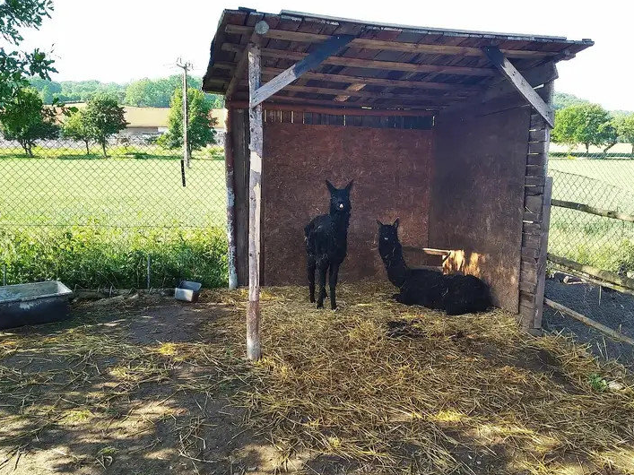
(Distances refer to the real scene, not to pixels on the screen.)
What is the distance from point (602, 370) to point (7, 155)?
16.9 m

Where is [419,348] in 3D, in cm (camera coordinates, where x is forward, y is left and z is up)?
(552, -119, -129)

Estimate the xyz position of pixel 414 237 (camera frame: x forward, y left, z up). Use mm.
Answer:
(8913, -1833, -9)

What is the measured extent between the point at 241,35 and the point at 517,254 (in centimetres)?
428

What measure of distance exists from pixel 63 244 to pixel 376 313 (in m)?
4.85

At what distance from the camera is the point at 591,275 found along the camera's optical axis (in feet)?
17.3

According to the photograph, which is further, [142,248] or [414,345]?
[142,248]

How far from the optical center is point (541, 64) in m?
5.78

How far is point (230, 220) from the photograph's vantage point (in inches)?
316

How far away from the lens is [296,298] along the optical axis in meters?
7.67

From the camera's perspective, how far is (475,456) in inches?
134

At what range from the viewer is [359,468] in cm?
329

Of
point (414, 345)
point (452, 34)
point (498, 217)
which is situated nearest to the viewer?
point (452, 34)

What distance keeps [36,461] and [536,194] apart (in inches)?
222

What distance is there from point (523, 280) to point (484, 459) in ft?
11.0

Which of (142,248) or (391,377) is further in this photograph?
(142,248)

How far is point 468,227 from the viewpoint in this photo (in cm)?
748

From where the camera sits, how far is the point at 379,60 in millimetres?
5659

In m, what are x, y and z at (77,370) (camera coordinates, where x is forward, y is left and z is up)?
(4.84, 2.38, -1.33)

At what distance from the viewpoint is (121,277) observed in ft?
24.9

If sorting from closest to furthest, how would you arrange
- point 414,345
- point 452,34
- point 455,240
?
point 452,34
point 414,345
point 455,240

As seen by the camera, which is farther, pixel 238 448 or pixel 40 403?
pixel 40 403

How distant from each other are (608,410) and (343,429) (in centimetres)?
239
